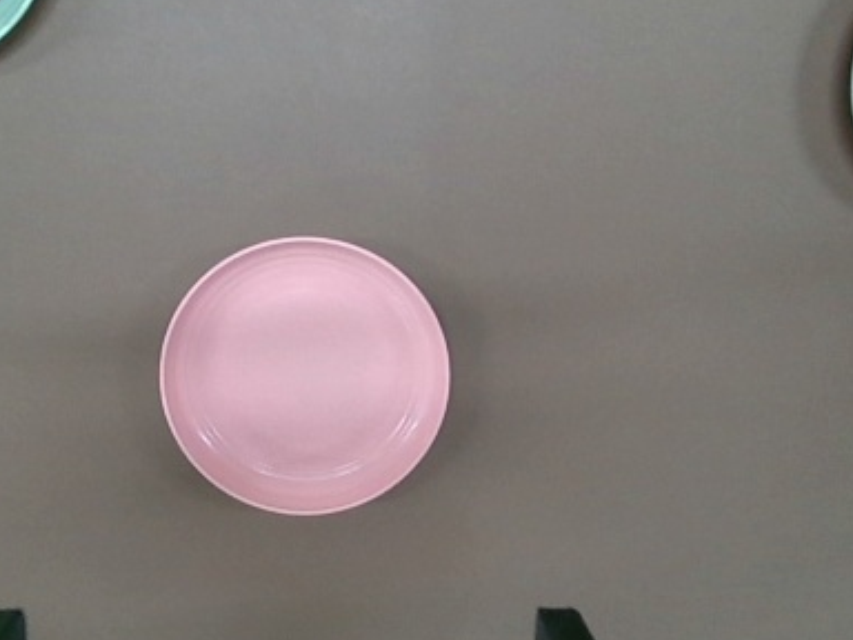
> Would the hand remain short of the pink plate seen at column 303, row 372 following a 70 cm forward move along its axis? (Y/N)
N
> is it lined up with the pink plate within 4 cm or not
(Y/N)
Y
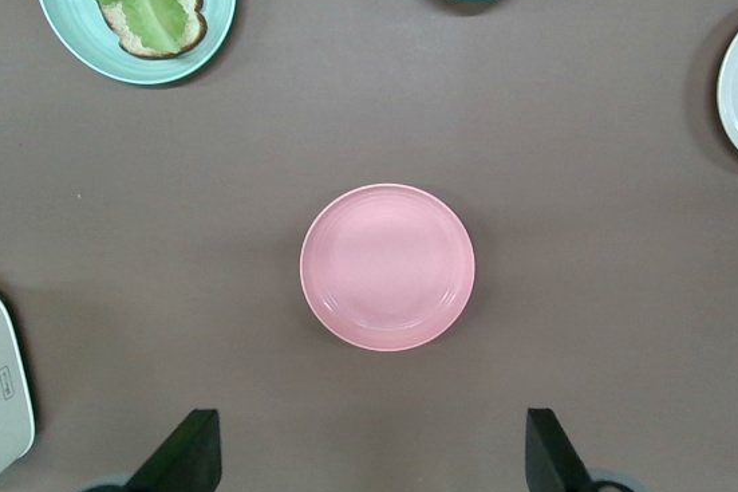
> Would the hand remain short of the pink plate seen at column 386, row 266 following a 65 cm forward move along its axis? (Y/N)
N
